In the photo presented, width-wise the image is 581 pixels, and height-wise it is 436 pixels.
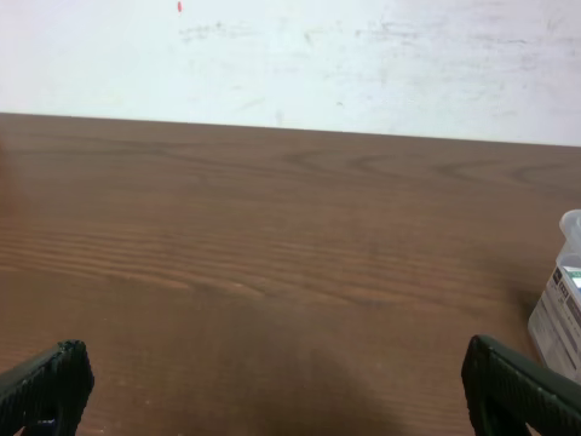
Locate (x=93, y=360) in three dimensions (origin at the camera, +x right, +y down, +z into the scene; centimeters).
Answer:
(-13.9, 10.1, 26.8)

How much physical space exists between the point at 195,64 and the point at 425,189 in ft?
1.187

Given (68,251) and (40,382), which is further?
(68,251)

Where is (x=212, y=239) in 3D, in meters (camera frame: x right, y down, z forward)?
(-0.078, 0.021, 0.384)

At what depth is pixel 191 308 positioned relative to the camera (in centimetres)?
31.2

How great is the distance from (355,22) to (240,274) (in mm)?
375

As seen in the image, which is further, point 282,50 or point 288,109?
point 288,109

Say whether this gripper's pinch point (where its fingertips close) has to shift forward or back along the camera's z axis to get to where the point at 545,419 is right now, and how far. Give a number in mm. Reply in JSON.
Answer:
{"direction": "back", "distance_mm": 34}

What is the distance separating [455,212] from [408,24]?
10.18 inches

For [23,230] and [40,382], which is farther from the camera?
[23,230]

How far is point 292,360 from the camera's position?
27.9 centimetres

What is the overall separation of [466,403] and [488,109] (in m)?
0.584

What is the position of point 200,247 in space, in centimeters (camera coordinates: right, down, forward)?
(-8.7, 2.8, 37.3)

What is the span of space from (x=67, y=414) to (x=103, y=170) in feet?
1.498

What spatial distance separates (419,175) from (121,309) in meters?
0.382

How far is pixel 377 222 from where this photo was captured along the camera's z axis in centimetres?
42.0

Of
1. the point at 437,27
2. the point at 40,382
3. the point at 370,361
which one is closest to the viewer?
the point at 40,382

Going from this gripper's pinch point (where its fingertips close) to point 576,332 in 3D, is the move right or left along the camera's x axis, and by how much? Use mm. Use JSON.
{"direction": "right", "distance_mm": 183}

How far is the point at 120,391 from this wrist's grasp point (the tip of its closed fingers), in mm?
205

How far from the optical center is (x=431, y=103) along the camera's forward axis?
22.67 inches

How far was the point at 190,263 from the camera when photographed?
35.5cm

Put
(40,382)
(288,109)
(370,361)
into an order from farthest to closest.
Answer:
(288,109)
(370,361)
(40,382)

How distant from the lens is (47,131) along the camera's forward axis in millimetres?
575

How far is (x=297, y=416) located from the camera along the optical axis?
24.6 centimetres

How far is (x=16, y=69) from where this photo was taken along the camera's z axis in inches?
23.03

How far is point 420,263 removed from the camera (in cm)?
37.1

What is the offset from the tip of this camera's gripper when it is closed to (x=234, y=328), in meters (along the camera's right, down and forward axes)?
(-0.037, 0.051, 0.203)
